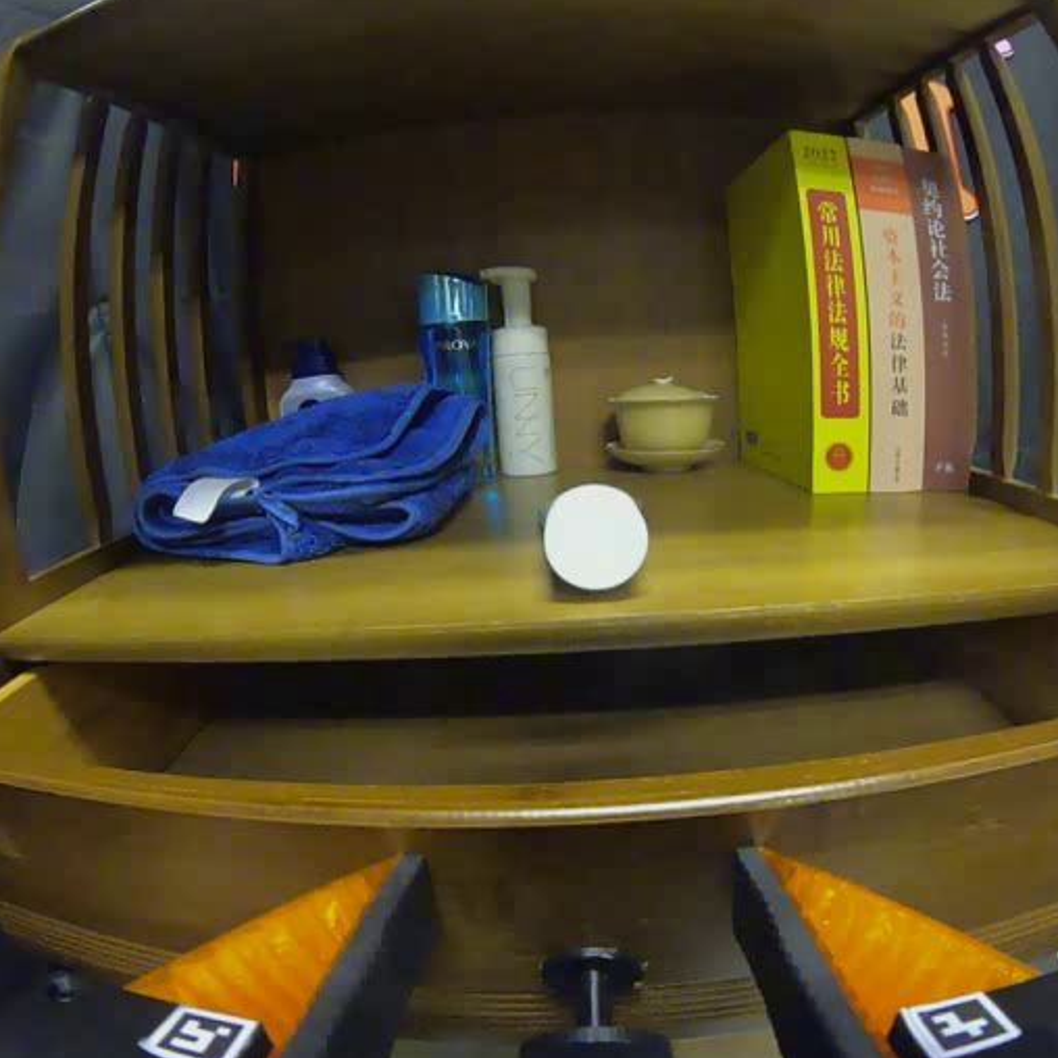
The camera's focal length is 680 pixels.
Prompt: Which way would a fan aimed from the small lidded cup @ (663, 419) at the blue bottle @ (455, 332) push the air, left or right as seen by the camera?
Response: left

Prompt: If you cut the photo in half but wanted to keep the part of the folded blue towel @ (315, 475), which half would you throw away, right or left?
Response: right

